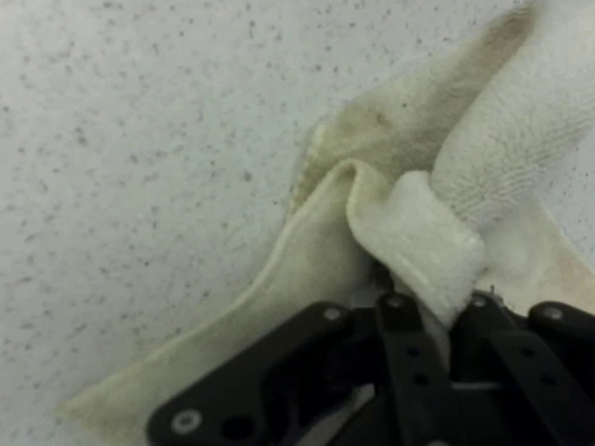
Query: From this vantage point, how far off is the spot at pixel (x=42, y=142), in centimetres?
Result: 13.0cm.
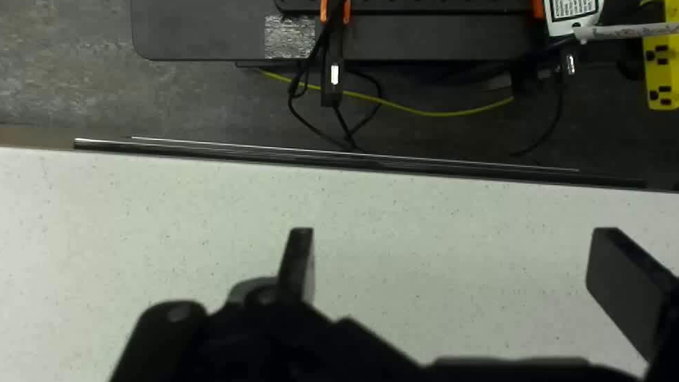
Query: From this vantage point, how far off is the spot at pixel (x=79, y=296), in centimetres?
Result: 47.8cm.
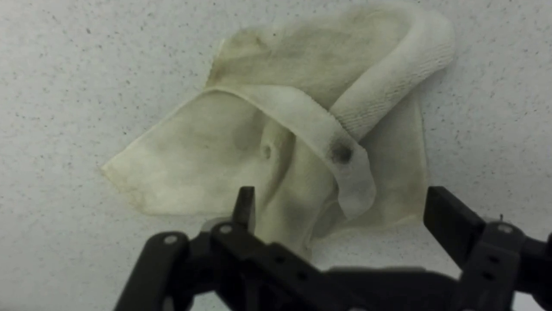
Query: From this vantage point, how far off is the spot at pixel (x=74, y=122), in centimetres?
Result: 22.1cm.
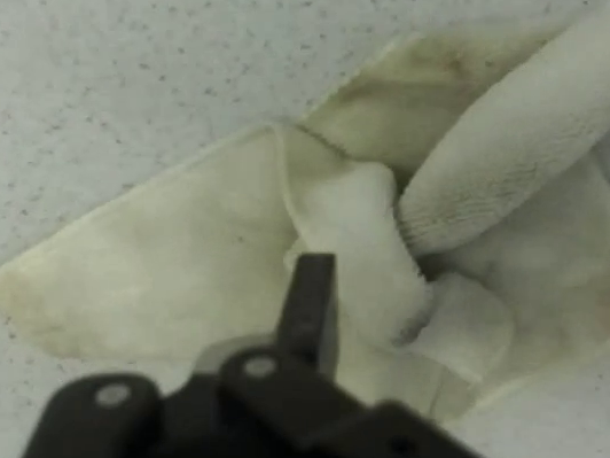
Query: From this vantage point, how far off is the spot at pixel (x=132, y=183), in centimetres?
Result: 28.4cm.
